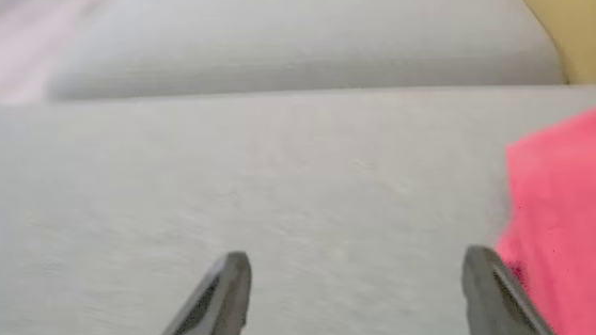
lens-to-point (x=492, y=133) distance: 297 millimetres
point (x=345, y=98) to point (x=128, y=83) straight line: 269 millimetres
point (x=93, y=306) vs point (x=486, y=160) closest: Point (x=93, y=306)
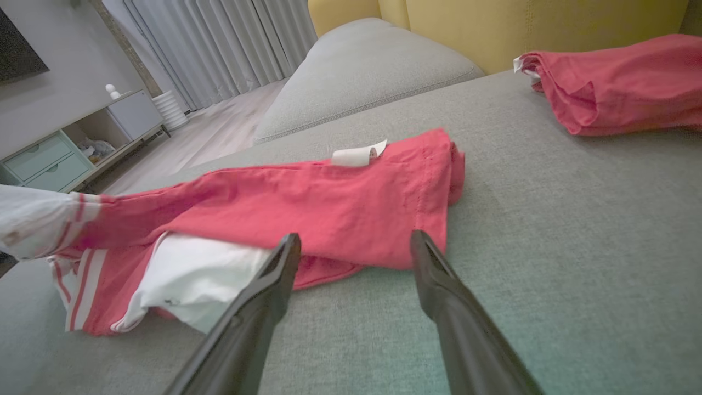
lens-to-point (x=94, y=322) distance: 200 millimetres
point (x=139, y=79) to the red cloth seen at (x=328, y=203) straight line: 3807 millimetres
point (x=139, y=79) vs the red cloth seen at (x=328, y=203) closest: The red cloth seen at (x=328, y=203)
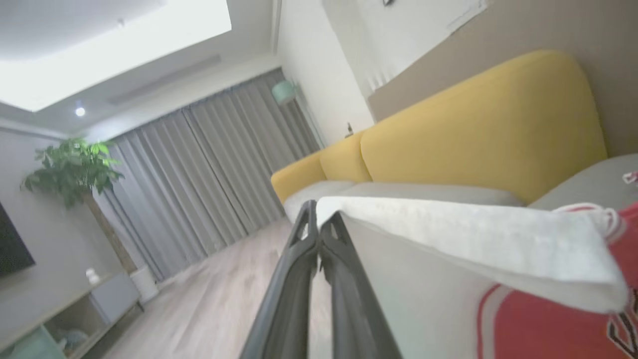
lens-to-yellow backrest seen at (x=474, y=124) distance: 771 millimetres
point (x=78, y=62) to the yellow backrest seen at (x=474, y=124) straight line: 3340 millimetres
point (x=433, y=110) vs point (x=78, y=62) closest: Point (x=433, y=110)
